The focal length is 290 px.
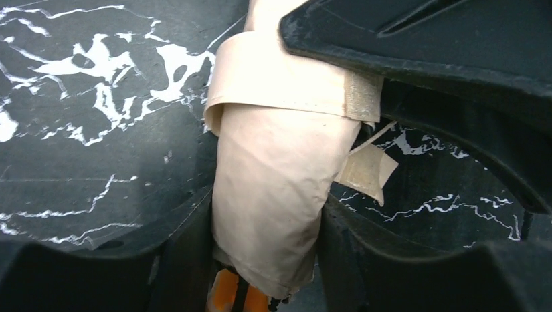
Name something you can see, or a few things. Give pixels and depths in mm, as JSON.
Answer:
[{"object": "folded umbrella", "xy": [271, 188], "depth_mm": 109}]

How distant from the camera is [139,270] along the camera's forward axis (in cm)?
6.1

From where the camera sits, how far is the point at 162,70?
5.45 inches

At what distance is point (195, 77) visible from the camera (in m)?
0.143

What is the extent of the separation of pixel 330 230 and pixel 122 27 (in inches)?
5.09

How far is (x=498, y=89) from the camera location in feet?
0.248

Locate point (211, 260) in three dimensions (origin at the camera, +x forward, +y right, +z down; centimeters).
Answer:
(13.6, -3.1, 5.0)

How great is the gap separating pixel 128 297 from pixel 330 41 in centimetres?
9.3

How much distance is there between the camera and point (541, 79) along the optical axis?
72mm

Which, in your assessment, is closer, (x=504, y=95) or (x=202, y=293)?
(x=504, y=95)

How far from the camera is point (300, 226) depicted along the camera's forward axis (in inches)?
4.45

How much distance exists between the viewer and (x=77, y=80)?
0.424 ft

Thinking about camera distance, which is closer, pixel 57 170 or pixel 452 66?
pixel 452 66

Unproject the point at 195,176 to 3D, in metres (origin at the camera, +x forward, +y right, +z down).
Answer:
(0.147, -0.041, 0.011)

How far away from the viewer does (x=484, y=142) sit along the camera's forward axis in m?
0.122

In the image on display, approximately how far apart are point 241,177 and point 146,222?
6.5cm

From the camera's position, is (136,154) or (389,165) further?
(389,165)

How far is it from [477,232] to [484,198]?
0.92 inches
